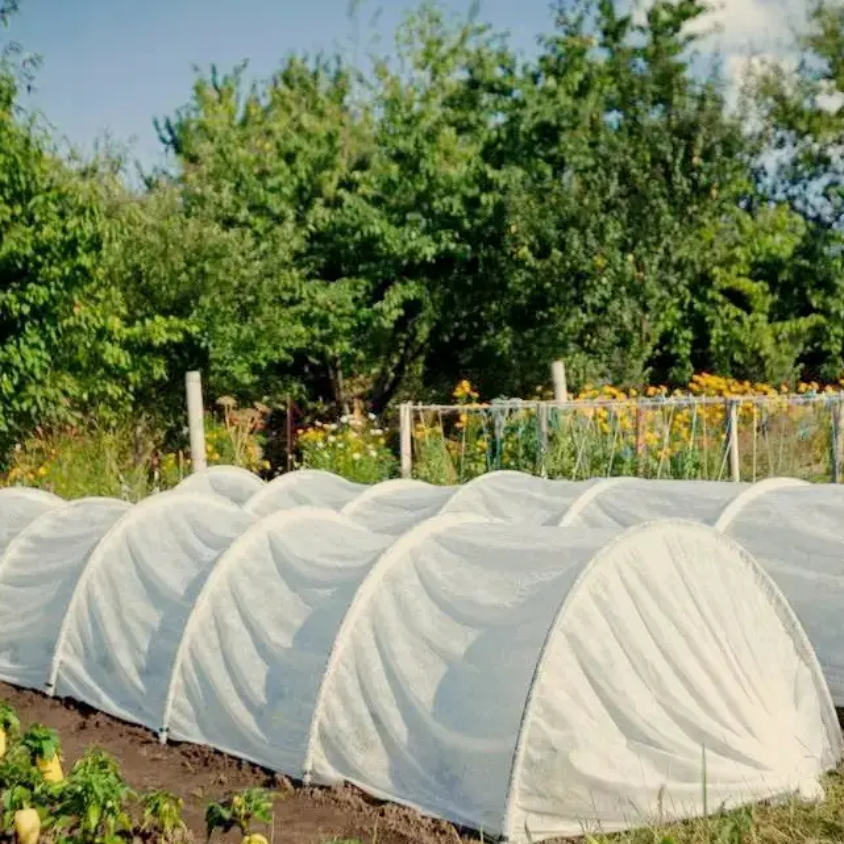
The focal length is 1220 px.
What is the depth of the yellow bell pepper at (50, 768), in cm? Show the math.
Edges: (55, 753), (55, 783)
Real size ≈ 13.9 cm
Apparent size = 783 - 753 = 30 px
Distance = focal length · real size / apparent size = 1220 · 13.9 / 30 = 565.3 cm
